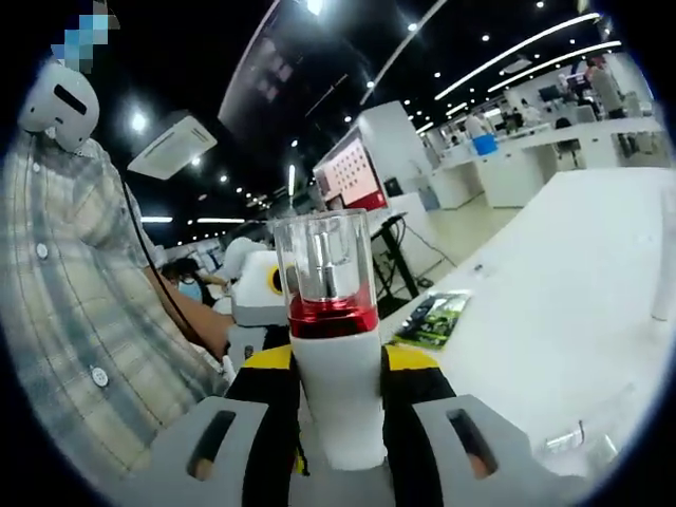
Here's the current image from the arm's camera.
Which of point (489,161) and the sachet @ (433,318) is at the greater distance from the camera?
point (489,161)
How far does the camera sit from point (246,327)?
0.5 feet
How far is point (483,191) from me, looking through this camera?
10.8 feet
